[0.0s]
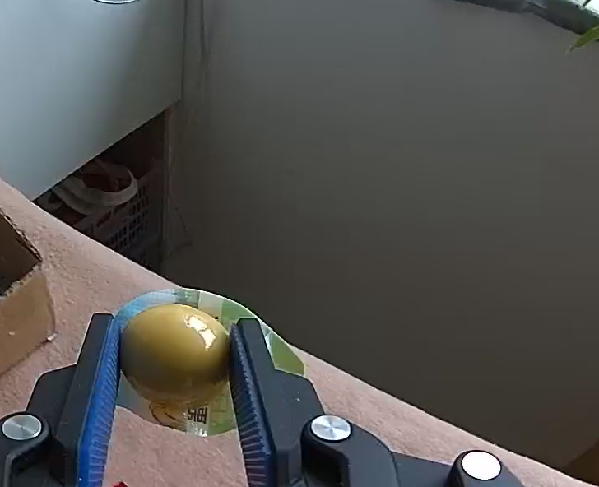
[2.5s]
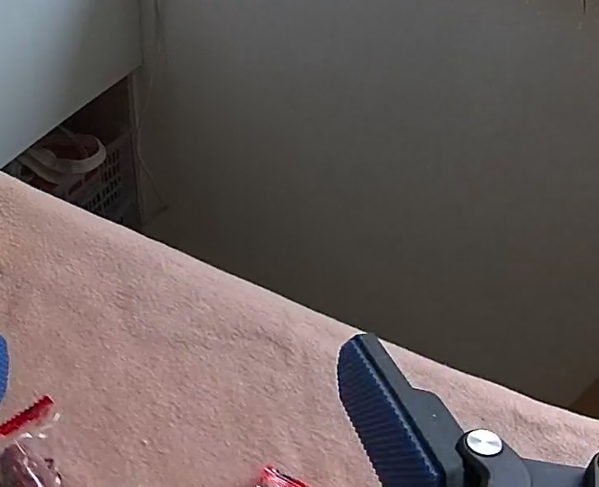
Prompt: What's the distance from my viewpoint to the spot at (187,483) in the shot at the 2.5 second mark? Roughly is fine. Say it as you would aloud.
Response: Twenty-three centimetres.

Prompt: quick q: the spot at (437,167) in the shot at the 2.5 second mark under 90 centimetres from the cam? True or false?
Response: True.

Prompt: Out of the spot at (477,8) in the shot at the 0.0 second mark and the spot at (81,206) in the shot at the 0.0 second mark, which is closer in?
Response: The spot at (477,8) in the shot at the 0.0 second mark.

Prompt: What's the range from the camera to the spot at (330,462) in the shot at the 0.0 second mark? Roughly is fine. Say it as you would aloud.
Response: Eight centimetres.

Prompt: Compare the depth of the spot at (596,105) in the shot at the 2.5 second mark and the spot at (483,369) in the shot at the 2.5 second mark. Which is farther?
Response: The spot at (483,369) in the shot at the 2.5 second mark.

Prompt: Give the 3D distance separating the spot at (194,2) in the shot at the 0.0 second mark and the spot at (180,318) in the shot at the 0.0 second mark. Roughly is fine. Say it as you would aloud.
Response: Sixty-seven centimetres.

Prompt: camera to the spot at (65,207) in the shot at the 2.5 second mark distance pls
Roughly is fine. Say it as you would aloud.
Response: Thirty-four centimetres.

